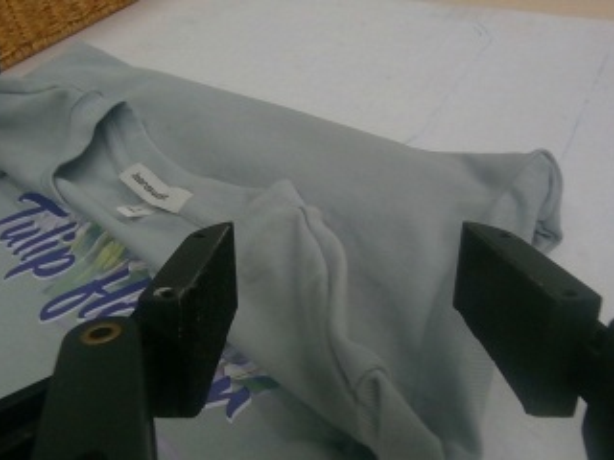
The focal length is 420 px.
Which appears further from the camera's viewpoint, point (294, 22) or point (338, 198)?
point (294, 22)

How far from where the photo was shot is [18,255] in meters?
0.216

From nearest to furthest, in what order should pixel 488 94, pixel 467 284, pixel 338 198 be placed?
1. pixel 467 284
2. pixel 338 198
3. pixel 488 94

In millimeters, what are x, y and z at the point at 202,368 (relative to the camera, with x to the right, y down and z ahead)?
(-20, 26, 78)

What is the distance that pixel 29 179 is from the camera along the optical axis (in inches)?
9.63

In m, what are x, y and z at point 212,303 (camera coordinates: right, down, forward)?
(-0.019, 0.015, 0.086)

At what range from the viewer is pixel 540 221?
17.2cm

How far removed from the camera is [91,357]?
6.1cm

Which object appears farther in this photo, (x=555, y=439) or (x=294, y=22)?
(x=294, y=22)

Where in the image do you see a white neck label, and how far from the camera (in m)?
(156, 188), 0.222 m

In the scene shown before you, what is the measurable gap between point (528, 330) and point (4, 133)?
1.015ft

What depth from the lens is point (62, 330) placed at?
0.593 ft

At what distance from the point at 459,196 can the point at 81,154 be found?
0.211 m

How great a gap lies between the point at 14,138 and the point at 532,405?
0.306m

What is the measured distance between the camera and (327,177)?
19.9 centimetres

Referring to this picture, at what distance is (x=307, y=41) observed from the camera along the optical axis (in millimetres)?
336

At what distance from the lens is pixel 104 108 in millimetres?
250

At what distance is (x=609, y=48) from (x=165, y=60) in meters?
0.327
